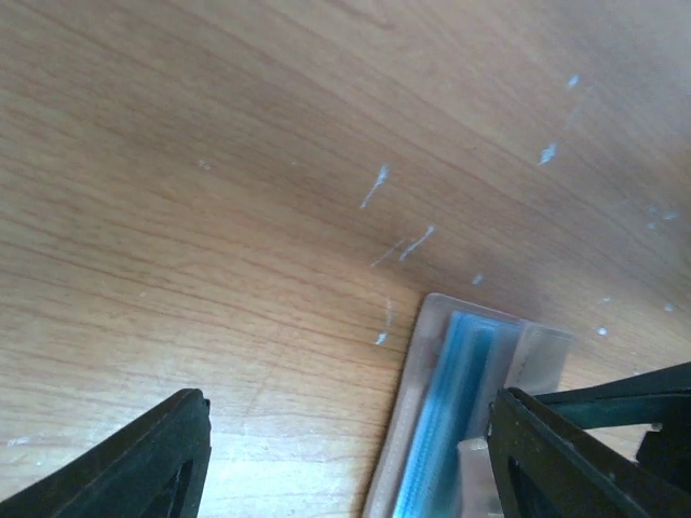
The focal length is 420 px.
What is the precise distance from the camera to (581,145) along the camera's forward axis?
0.211 m

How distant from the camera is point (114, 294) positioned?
125mm

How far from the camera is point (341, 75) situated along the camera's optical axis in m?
0.149

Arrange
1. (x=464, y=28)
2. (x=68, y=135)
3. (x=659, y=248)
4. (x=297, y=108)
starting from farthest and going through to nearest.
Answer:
1. (x=659, y=248)
2. (x=464, y=28)
3. (x=297, y=108)
4. (x=68, y=135)

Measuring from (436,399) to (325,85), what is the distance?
13.3 centimetres

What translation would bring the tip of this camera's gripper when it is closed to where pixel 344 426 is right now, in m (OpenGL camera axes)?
(0.000, -0.031, -0.072)

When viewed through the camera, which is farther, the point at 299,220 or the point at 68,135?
the point at 299,220

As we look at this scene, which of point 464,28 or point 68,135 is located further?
point 464,28

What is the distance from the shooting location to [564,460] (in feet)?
0.210

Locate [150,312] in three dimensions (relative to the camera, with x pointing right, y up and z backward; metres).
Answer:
(-0.059, -0.016, -0.130)

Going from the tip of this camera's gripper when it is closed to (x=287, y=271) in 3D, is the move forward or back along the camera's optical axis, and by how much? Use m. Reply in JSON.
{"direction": "forward", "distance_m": 0.053}

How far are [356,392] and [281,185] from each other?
0.085 meters

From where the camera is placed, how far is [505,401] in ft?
0.284

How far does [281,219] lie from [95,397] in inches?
3.11

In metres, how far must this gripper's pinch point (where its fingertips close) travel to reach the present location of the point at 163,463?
0.039

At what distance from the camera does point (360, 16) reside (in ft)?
0.490

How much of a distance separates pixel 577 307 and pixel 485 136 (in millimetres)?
110

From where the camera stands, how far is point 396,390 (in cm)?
17.6

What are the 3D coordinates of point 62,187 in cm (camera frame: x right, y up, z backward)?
(-7.7, 2.0, -11.6)

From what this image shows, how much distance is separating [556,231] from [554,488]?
168 millimetres

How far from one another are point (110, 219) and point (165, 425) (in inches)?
2.84

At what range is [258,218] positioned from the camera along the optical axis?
5.57 inches

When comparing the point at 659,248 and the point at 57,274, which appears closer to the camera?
the point at 57,274

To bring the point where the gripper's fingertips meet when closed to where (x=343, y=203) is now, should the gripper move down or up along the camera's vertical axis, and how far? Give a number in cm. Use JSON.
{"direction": "up", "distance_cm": 5.6}

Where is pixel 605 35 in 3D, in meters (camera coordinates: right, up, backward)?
(0.132, 0.113, -0.210)

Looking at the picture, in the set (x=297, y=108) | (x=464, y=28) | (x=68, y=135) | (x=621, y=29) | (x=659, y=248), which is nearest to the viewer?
(x=68, y=135)

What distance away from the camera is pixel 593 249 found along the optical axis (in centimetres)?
22.5
